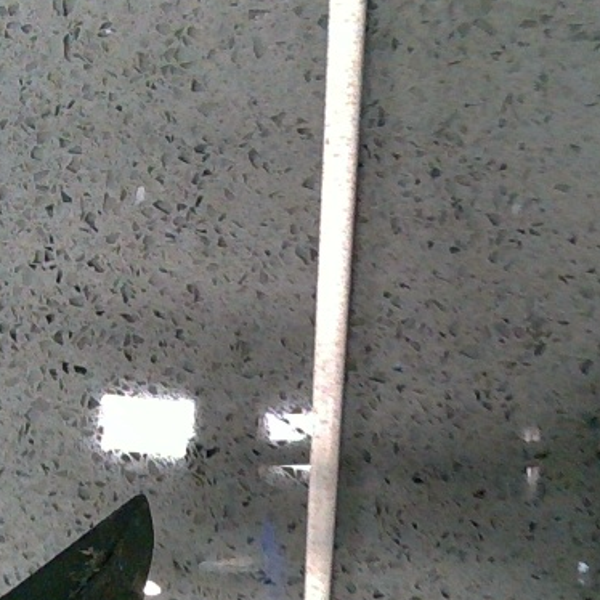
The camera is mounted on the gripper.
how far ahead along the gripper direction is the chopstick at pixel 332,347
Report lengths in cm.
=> 4.0 cm
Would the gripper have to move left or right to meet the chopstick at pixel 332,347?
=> left
